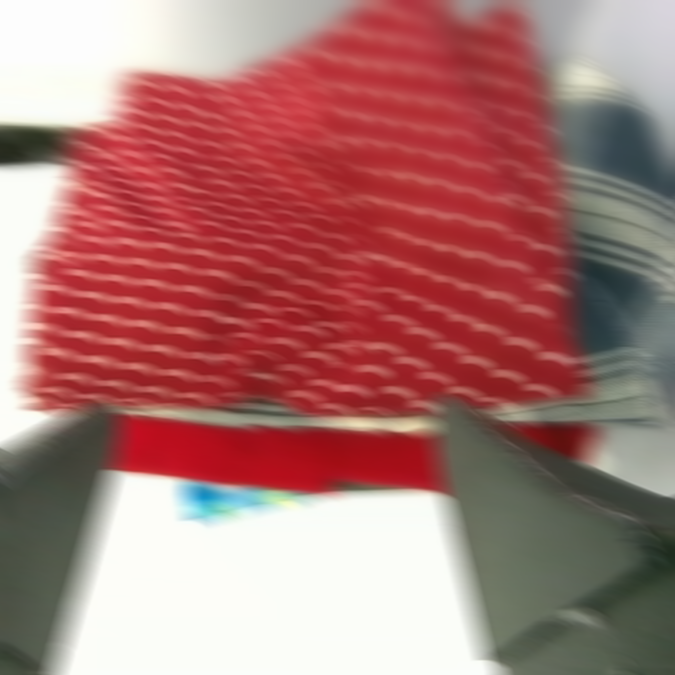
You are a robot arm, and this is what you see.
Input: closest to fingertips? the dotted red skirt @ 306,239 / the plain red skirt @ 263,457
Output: the dotted red skirt
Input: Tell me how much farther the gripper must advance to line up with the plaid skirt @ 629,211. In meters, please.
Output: 0.110 metres
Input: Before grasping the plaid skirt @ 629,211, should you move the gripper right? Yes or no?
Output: yes
